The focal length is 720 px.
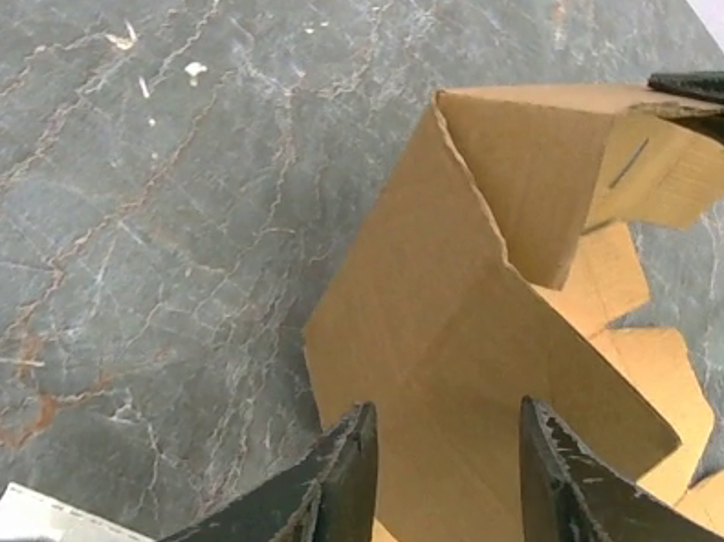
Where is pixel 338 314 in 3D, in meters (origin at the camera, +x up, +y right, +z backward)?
(-0.013, -0.007, -0.212)

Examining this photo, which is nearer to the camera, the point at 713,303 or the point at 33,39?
the point at 33,39

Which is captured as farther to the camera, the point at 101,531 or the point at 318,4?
the point at 318,4

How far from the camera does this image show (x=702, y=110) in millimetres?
195

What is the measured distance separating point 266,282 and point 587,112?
0.429 ft

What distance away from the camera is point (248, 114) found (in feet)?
0.901

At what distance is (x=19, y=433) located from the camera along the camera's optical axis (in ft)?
0.617

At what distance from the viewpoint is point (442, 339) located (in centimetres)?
16.6

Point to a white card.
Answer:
(61, 524)

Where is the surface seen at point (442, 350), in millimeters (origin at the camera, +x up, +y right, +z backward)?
(-19, 19, -166)

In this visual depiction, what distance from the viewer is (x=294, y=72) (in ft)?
0.977

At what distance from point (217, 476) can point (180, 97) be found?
0.131 metres

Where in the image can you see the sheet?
(464, 308)

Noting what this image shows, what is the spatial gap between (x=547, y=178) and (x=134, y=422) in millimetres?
129

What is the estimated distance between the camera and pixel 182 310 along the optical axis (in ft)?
0.744

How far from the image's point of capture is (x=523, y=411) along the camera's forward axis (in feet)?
0.455

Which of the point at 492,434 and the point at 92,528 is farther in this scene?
the point at 92,528

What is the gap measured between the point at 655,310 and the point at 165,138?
0.879 ft

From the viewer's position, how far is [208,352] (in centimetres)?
22.5
